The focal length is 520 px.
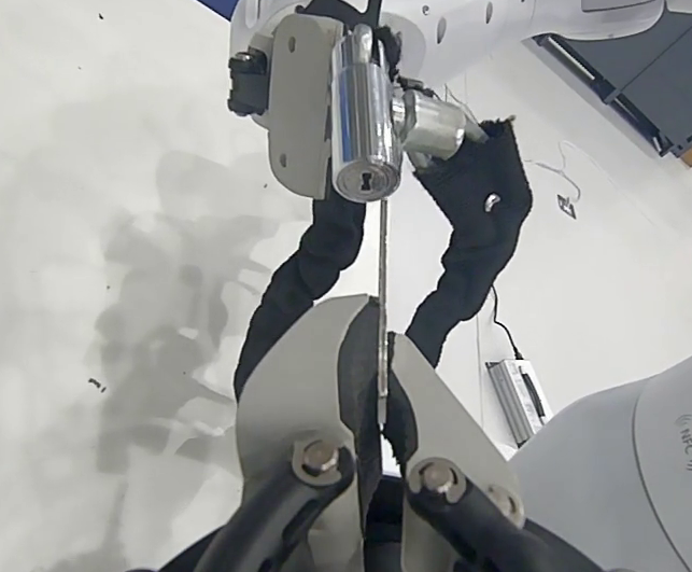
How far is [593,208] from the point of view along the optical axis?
292.0 cm

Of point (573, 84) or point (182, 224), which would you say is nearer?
point (182, 224)

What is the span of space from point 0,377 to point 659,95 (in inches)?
186.24

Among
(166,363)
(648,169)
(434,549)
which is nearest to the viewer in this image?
(434,549)

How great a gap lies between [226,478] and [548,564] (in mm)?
307

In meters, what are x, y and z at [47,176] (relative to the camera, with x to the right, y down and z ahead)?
(-0.227, -0.083, 0.413)

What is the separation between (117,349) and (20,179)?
0.15 m

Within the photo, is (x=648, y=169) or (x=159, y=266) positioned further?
(x=648, y=169)

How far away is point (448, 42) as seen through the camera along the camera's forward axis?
1.278 ft

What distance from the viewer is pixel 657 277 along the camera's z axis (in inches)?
112.54

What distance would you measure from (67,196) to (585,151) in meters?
3.55

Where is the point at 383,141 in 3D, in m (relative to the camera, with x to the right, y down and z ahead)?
(0.010, -0.038, 0.141)

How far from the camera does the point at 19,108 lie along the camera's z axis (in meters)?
0.44

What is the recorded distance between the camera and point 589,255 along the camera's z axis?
2.56 meters

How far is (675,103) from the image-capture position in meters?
3.92

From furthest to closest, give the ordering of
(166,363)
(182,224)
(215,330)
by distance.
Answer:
1. (182,224)
2. (215,330)
3. (166,363)

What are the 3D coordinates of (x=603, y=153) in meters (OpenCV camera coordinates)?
(1.790, -0.928, 3.539)

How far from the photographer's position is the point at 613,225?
2944 mm

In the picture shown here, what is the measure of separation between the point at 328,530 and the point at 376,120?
10.6cm

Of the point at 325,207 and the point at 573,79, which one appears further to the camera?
the point at 573,79

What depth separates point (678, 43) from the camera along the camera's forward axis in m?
3.67

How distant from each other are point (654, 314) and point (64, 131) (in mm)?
2848

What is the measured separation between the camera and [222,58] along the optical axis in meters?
0.62
